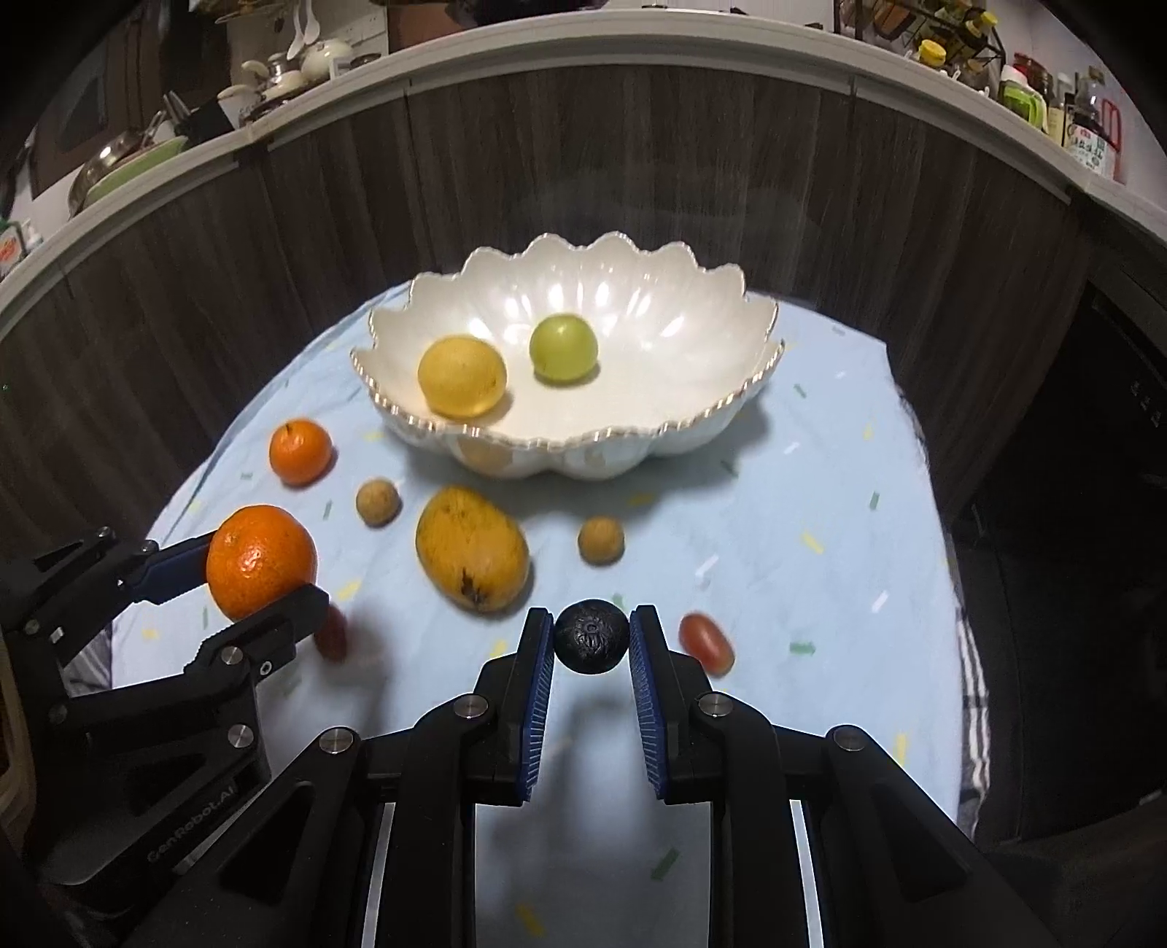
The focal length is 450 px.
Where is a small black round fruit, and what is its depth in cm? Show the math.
Position in the image: (591, 636)
Opposite edges: (591, 599), (591, 674)
Size in pixels = 674 − 599 = 75 px
Real size ≈ 2.0 cm
Depth = focal length × real size ÷ size in pixels = 450 × 2.0 ÷ 75 = 12.0 cm
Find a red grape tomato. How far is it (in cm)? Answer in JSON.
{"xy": [706, 642], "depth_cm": 17.8}
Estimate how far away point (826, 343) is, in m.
0.345
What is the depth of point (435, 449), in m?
0.236
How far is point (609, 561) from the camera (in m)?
0.221
